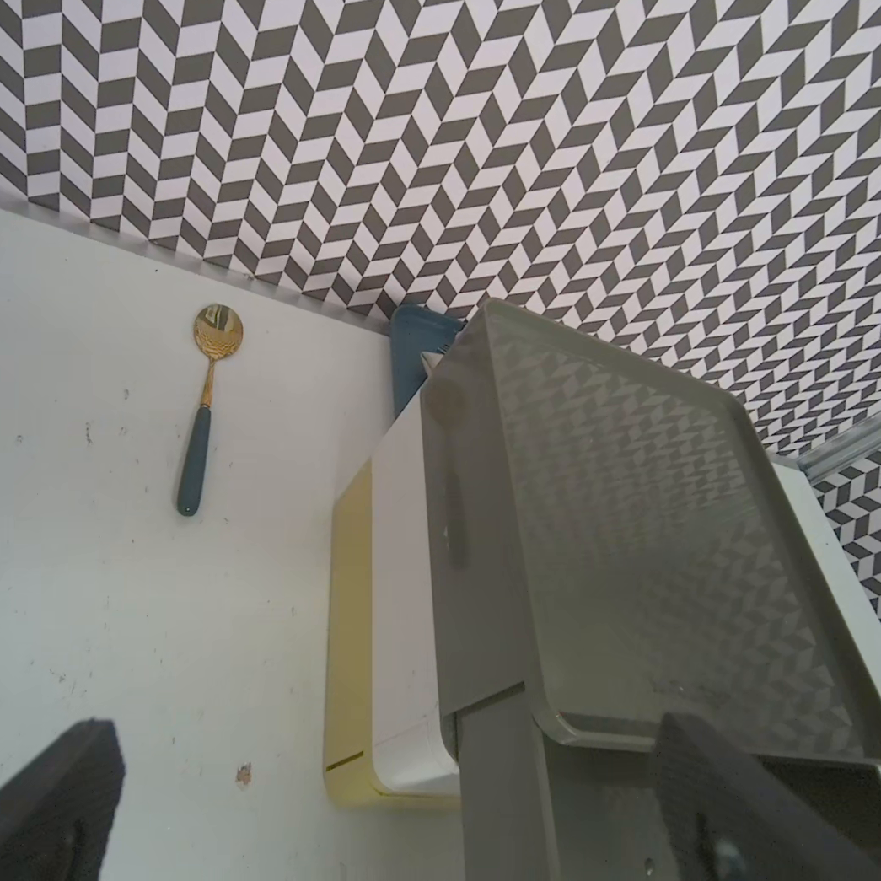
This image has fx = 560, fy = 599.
How far is it, along the gripper's heading, from the fingertips to the gold spoon @ [218, 327]? Measure in mm.
399
Relative to my gripper, is the gold spoon @ [218, 327] on the left or the right?
left
